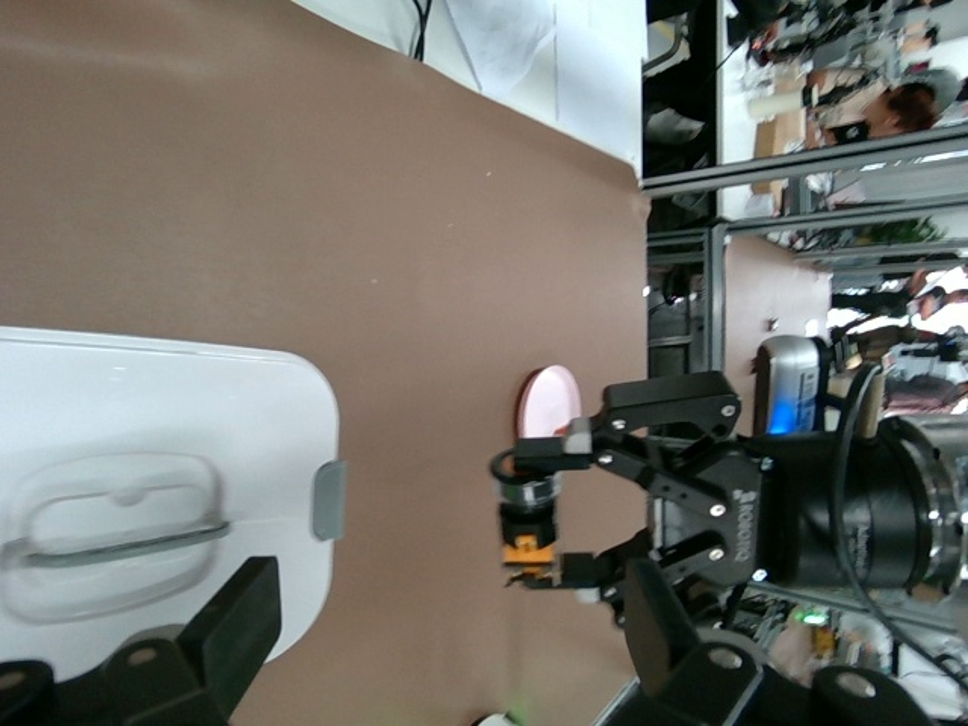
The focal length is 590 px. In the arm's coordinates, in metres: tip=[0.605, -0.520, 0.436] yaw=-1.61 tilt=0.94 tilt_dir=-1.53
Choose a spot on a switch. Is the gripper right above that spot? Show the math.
Switch: at (530, 519)
Where the gripper would land: (74, 478)
Gap right in the picture ≈ 0.171 m
Gap up in the picture ≈ -0.032 m
Picture right, in the arm's axes = (cos(yaw), sin(yaw)) = (cos(-1.61), sin(-1.61)) = (-0.039, -0.999)
Picture up, in the arm's axes = (-sin(yaw), cos(yaw)) = (0.999, -0.039)
Move = gap right × picture right + gap up × picture up = 0.171 × (-0.039, -0.999) + (-0.032) × (0.999, -0.039) = (-0.039, -0.170) m
New position = tip + move = (0.605, -0.520) + (-0.039, -0.170) = (0.566, -0.690) m
Distance to move = √((-0.039)² + (-0.170)²) = 0.174 m
Lined up (within 0.02 m)? 0.174 ≥ 0.02, so no
